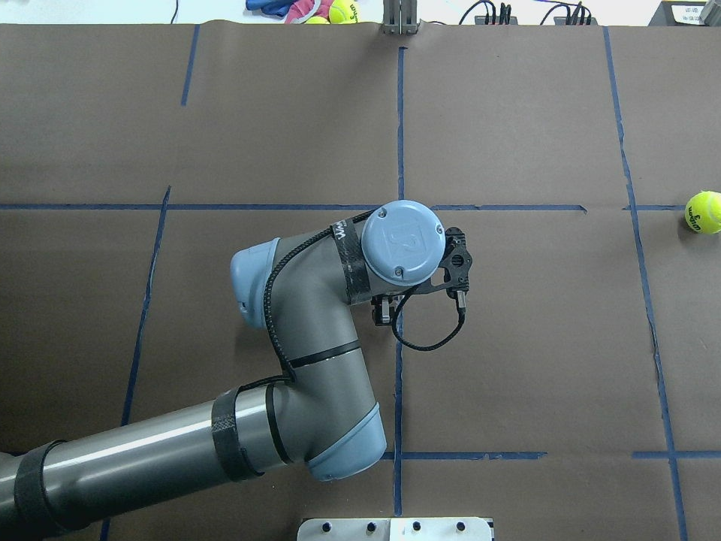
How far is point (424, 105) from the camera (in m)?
0.974
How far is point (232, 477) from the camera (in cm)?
45.8
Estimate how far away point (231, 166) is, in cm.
92.3
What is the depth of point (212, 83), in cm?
97.8
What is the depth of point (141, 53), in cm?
101.2
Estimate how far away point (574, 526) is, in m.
0.727
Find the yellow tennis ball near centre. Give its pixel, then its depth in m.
(706, 212), 0.836 m
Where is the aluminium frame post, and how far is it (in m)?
(399, 16), 0.992 m
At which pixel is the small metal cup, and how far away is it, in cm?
(714, 13), 107.8 cm
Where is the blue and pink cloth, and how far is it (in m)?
(296, 12), 1.165 m
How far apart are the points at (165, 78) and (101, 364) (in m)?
0.538
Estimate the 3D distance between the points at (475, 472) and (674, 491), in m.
0.280
